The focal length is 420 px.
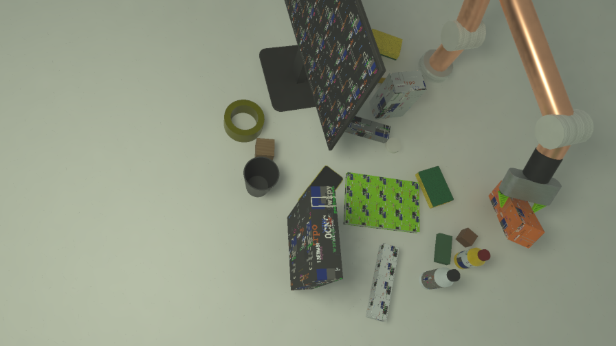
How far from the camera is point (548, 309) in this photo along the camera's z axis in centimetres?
123.1

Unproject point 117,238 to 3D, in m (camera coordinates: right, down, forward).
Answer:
(-0.474, 0.164, 1.053)

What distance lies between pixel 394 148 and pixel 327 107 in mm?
336

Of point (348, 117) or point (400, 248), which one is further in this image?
point (400, 248)

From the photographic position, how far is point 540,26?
105.0 centimetres

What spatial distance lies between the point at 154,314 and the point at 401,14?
4.031 feet

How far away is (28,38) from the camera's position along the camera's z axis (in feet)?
3.858

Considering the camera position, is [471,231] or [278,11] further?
[278,11]

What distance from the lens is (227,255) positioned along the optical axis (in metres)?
1.094

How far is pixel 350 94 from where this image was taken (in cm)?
89.7

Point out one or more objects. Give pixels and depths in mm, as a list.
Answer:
- bottle (438, 278): 1077 mm
- block (265, 147): 1160 mm
- box (517, 220): 1120 mm

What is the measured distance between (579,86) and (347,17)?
1.156m

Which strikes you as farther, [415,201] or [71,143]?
[415,201]

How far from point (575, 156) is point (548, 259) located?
396 mm

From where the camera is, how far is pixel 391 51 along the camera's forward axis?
1386 mm

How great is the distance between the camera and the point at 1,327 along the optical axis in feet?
3.092

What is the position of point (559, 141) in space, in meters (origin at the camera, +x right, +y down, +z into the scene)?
(0.610, -0.076, 1.022)

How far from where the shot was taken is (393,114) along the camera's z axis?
131.8cm
